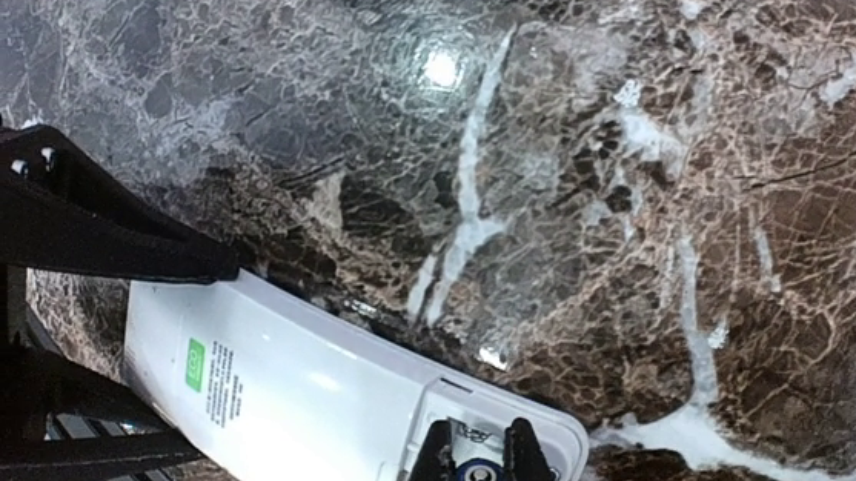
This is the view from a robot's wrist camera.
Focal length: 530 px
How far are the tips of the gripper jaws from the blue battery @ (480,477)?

1.2 cm

